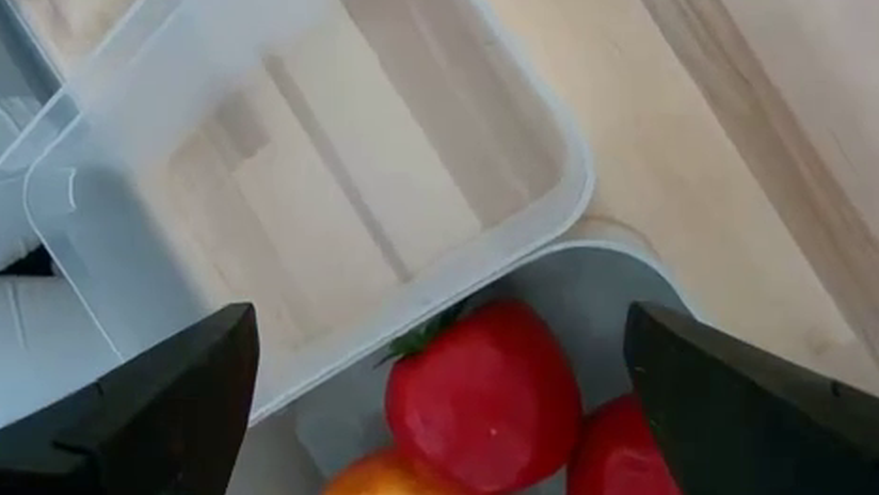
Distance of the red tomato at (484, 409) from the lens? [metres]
Around 0.200 metres.
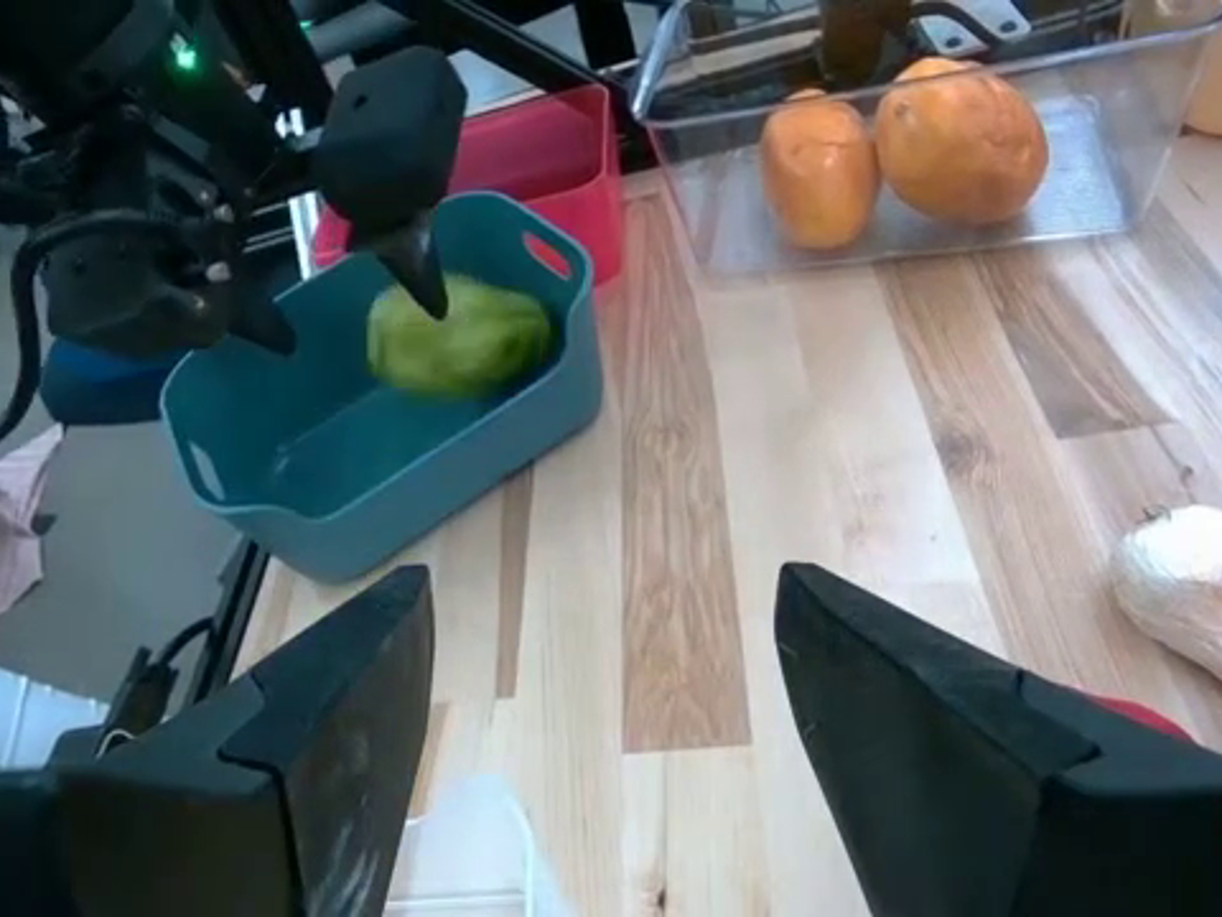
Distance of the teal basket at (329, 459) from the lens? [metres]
Around 0.461 metres.
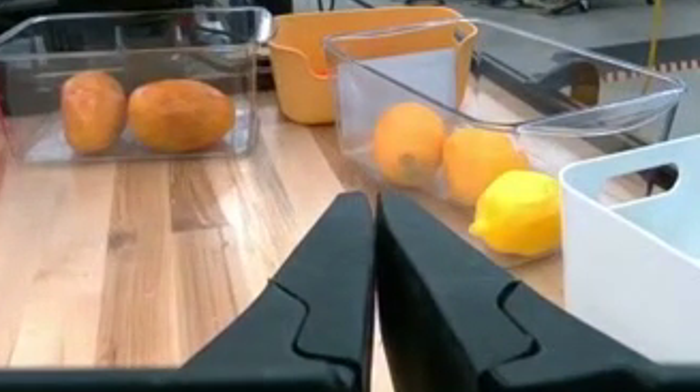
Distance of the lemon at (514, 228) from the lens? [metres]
Around 0.416 metres.
